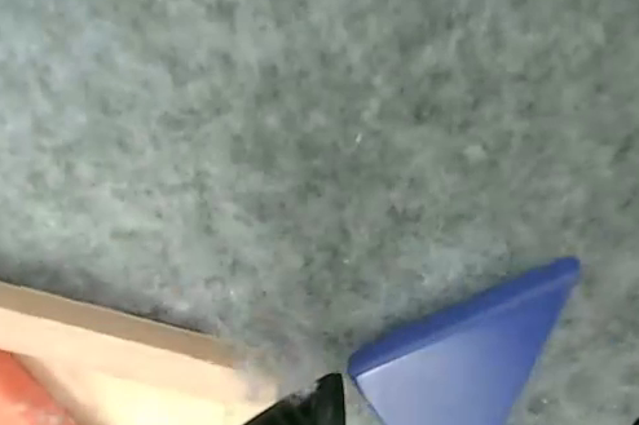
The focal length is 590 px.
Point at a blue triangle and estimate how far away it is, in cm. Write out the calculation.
Position in the image: (443, 379)
Endpoints: (393, 331), (519, 393)
Span in the image = sqrt((519 - 393)^2 + (393 - 331)^2) = 140 px
Real span: about 2.9 cm
Depth = focal length * real span / span in the image = 590 * 2.9 / 140 = 12.2 cm
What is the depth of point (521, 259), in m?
0.113
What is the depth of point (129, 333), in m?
0.119
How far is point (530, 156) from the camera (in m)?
0.106
